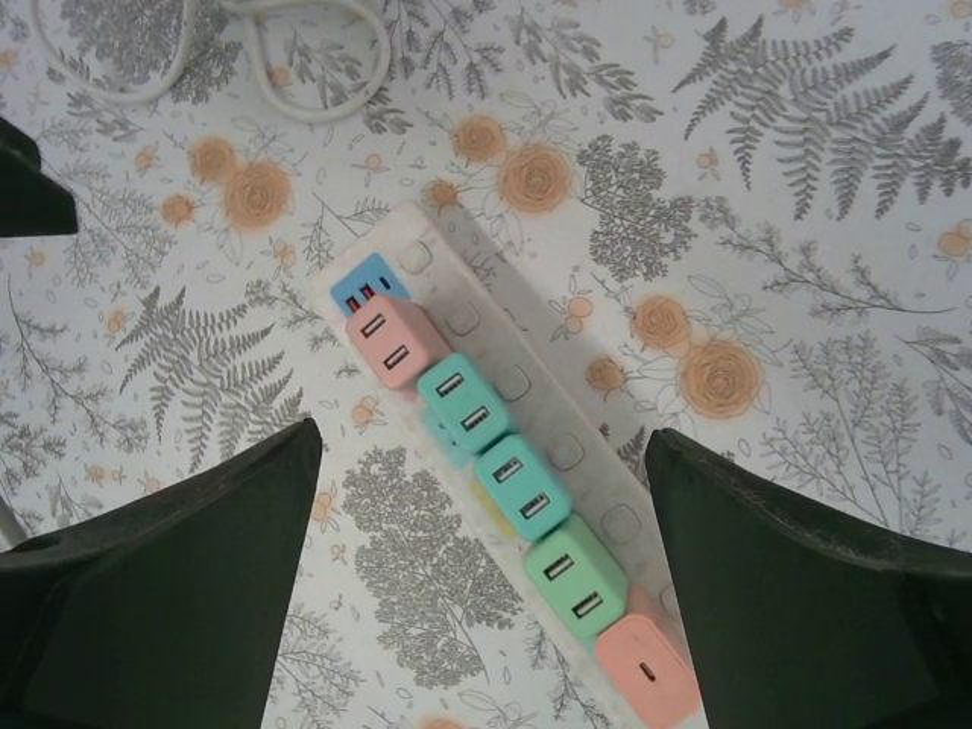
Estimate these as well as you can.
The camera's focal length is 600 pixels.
Are the robot's fingers to the left of the pink plug seen at 389,330? No.
The pink plug seen at 389,330 stays where it is. Does the teal plug seen at 574,573 need to be moved left or right to reach it? left
If the white socket strip were picked up and set down at the pink plug seen at 389,330, which way would it have moved across the image: left or right? left
